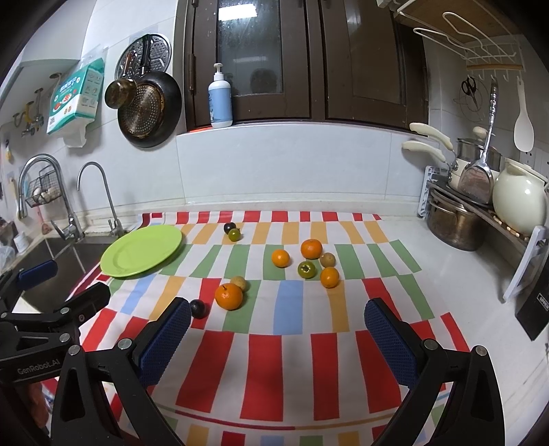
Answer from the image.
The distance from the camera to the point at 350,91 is 47.5 cm.
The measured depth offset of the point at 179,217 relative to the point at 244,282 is 25.1 cm.
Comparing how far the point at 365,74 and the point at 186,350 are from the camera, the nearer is the point at 186,350.
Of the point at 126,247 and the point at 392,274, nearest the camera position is the point at 392,274.
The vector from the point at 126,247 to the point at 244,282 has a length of 36.2 cm.
